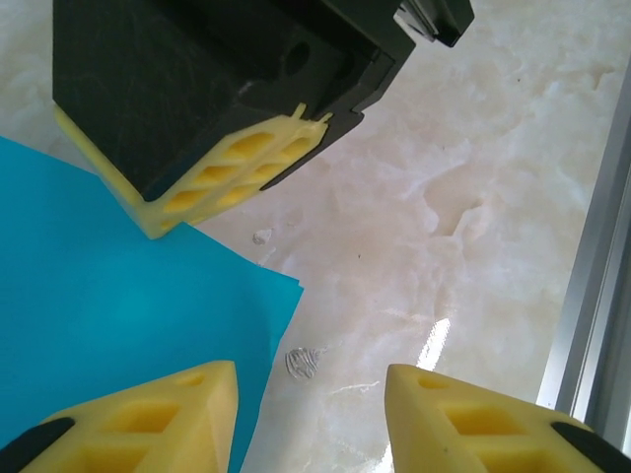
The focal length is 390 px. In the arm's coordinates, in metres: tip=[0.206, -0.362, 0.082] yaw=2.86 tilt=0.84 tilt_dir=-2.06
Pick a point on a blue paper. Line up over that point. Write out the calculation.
Blue paper: pixel (108, 309)
Where the gripper would land: (273, 382)
Offset right in the picture ≈ -0.067 m
Offset up in the picture ≈ 0.025 m
Picture right, in the arm's axes = (cos(yaw), sin(yaw)) = (cos(2.86), sin(2.86)) = (-0.961, 0.278)
Picture up, in the arm's axes = (-sin(yaw), cos(yaw)) = (-0.278, -0.961)
Move = offset right × picture right + offset up × picture up = -0.067 × (-0.961, 0.278) + 0.025 × (-0.278, -0.961) = (0.057, -0.043) m
Goal = tip + move = (0.206, -0.362) + (0.057, -0.043) = (0.263, -0.405) m
Distance to move = √(0.057² + (-0.043)²) = 0.071 m
Already lined up (within 0.02 m)? 0.071 ≥ 0.02, so no
